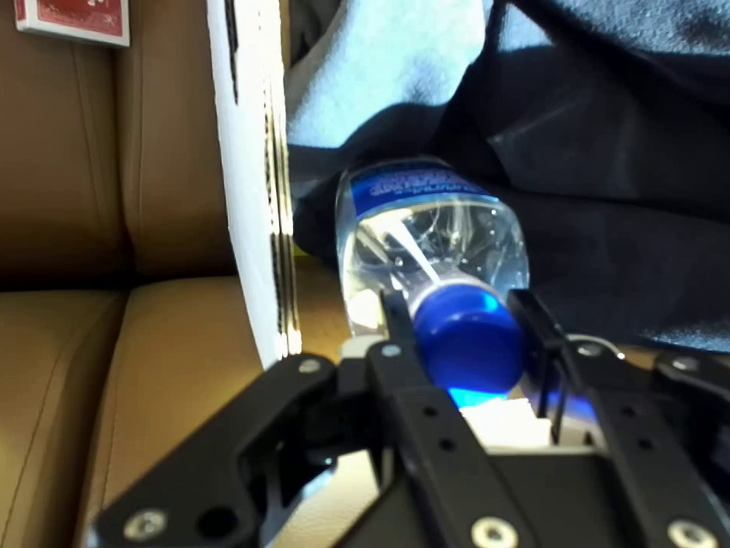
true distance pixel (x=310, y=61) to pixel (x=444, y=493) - 21.1 centimeters
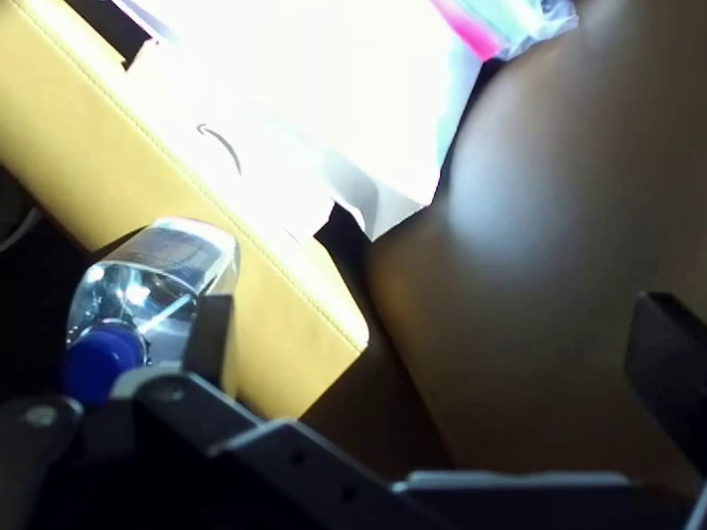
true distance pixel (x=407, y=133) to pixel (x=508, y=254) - 15.0 centimeters
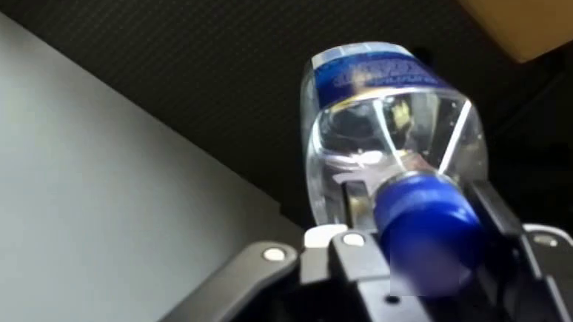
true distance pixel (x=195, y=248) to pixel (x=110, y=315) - 32.1 centimeters
